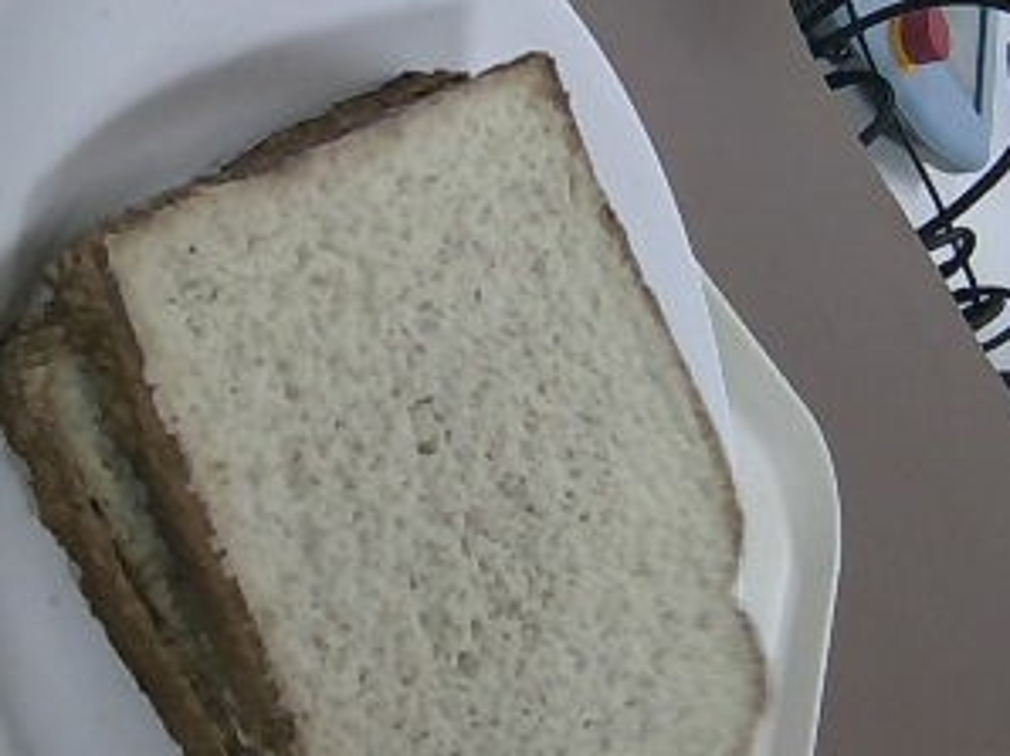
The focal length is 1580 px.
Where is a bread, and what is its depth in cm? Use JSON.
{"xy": [354, 418], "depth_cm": 22.5}
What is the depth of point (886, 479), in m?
0.505
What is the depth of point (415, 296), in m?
0.235
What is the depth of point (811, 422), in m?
0.439
